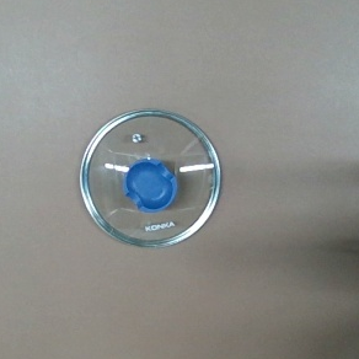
Is the lid at pixel (x=150, y=178) small enough across to fit a 40 cm opening? True or false? -> True.
Depth to the lid at pixel (x=150, y=178), please. Roughly is fine. -> Approximately 54 cm.
